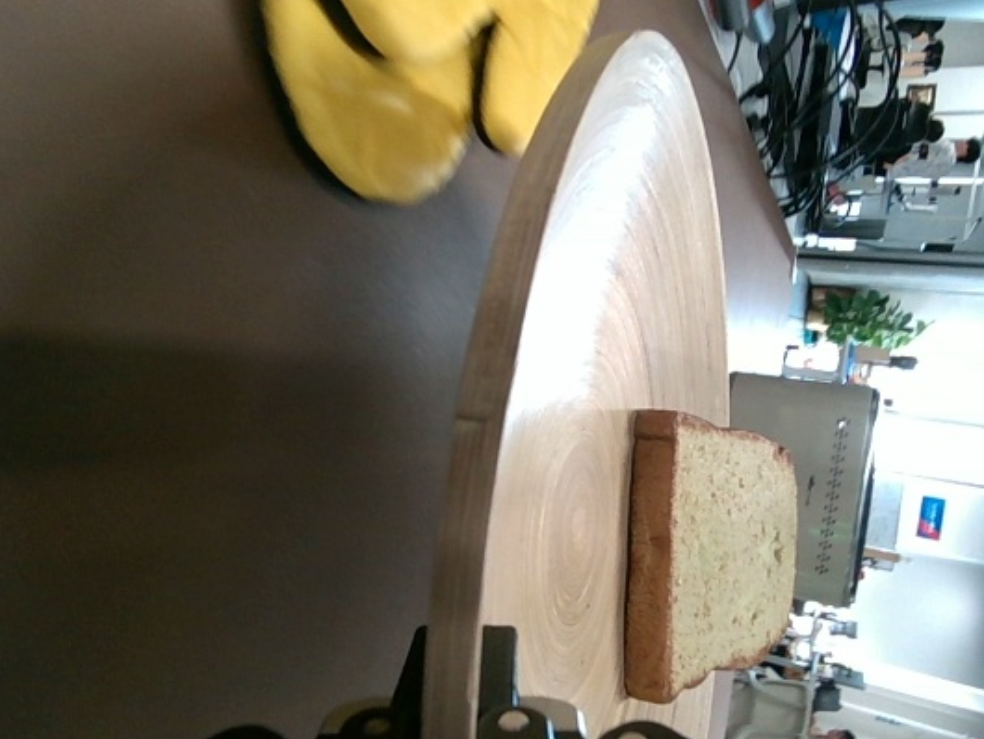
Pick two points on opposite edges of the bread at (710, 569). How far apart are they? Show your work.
Real span ≈ 10.5 cm
Endpoints: (705, 678), (717, 426)
Apparent span = √((717 − 705)² + (678 − 426)²) = 252 px
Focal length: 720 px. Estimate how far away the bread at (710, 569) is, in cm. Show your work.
Distance from the camera = focal length × real span / apparent span = 720 × 10.5 / 252 = 30.0 cm
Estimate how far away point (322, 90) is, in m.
0.201
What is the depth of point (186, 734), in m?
0.204
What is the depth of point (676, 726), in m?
0.321
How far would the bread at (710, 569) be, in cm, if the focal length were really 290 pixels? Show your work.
Distance from the camera = focal length × real span / apparent span = 290 × 10.5 / 252 = 12.1 cm
